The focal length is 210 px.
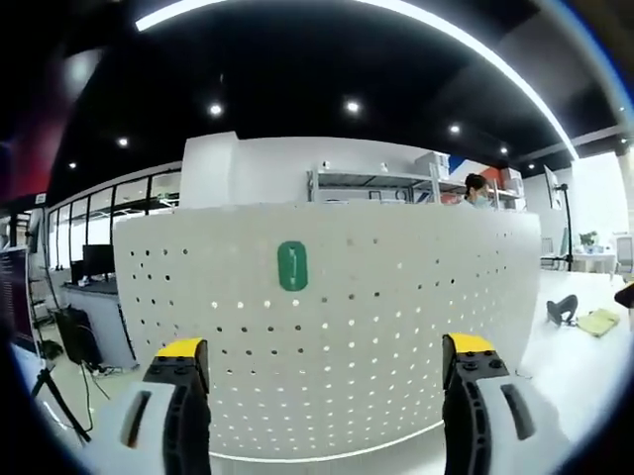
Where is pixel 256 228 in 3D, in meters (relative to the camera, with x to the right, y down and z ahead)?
(-0.058, -0.012, 0.178)

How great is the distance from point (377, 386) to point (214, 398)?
194mm

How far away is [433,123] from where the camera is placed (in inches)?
100.80

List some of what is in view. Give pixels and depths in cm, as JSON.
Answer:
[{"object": "pegboard", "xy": [327, 327], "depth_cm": 18.8}, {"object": "green plate", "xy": [292, 266], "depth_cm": 18.3}]

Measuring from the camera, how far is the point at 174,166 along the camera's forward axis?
2773 millimetres

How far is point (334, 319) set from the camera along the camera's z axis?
7.44 inches

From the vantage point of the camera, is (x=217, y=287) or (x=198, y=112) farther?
(x=198, y=112)

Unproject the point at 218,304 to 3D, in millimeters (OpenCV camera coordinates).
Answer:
(-97, 58, 173)

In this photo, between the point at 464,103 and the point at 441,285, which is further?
the point at 464,103

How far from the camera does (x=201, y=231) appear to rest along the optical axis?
17.0cm

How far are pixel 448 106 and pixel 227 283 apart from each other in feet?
11.316

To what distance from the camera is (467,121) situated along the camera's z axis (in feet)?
7.778

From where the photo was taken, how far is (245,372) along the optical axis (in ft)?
0.577

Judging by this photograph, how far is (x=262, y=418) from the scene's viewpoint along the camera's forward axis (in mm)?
177

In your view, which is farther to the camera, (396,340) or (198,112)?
(198,112)

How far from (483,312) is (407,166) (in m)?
3.206

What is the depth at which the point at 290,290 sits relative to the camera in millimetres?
183

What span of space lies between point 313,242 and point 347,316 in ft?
0.252
